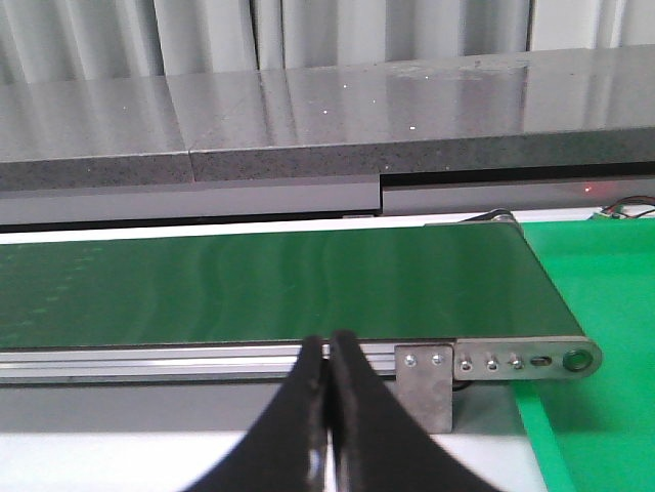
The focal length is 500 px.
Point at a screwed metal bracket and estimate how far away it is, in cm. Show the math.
Pixel: (424, 366)
Endpoints: (397, 388), (451, 388)
Apparent size = 451 − 397 = 54 px
Physical size ≈ 3.2 cm
Depth = focal length × physical size / apparent size = 500 × 3.2 / 54 = 29.6 cm
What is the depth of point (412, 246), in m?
0.398
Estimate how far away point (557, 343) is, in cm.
28.4
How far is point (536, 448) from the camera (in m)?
0.273
